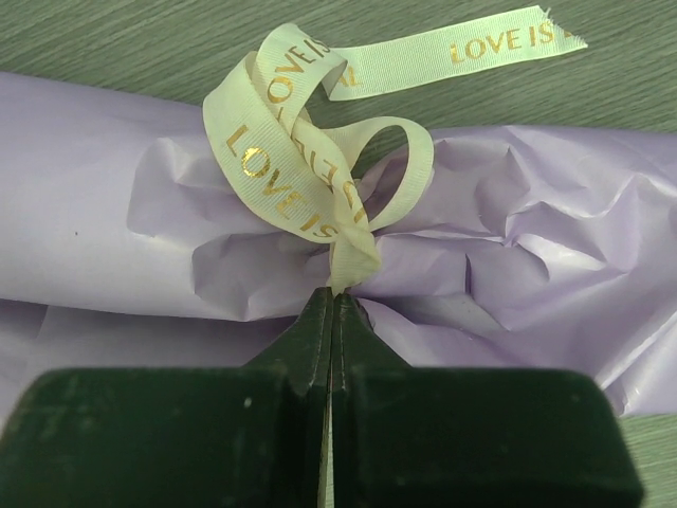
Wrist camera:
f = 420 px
I need the approach-axis distance from the fingertips to the lilac paper @ (x=542, y=224). (Unit: centimeters)
3.2 centimetres
On which side, left or right, of the fingers is the lilac paper @ (x=542, y=224)?
right
